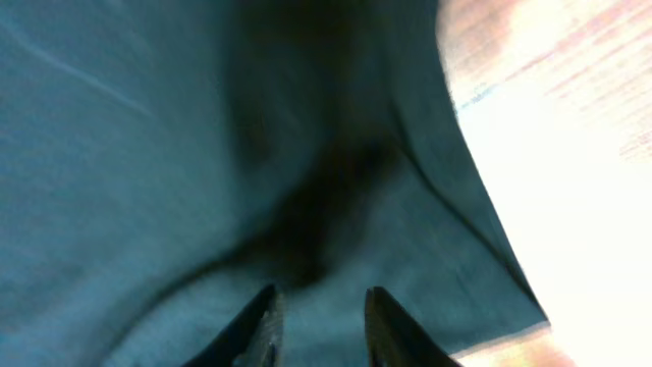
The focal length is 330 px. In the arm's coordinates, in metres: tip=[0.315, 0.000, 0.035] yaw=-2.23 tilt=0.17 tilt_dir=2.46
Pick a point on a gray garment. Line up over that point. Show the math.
Gray garment: at (132, 197)
Where the gripper would land: (323, 209)
Offset right in the image: about -0.075 m
Offset up in the image: about 0.004 m
Image right, in the arm's axes = (cos(yaw), sin(yaw)) = (cos(-2.23), sin(-2.23)) = (-0.612, -0.790)
Image up, in the arm's axes = (-sin(yaw), cos(yaw)) = (0.790, -0.612)
Move = offset right * image right + offset up * image up = -0.075 * (-0.612, -0.790) + 0.004 * (0.790, -0.612) = (0.049, 0.057) m
Goal = tip + move = (0.315, 0.000) + (0.049, 0.057) = (0.364, 0.057) m
Distance to move = sqrt(0.049^2 + 0.057^2) = 0.075 m
Lined up to begin with (within 0.02 m)? 0.075 >= 0.02, so no
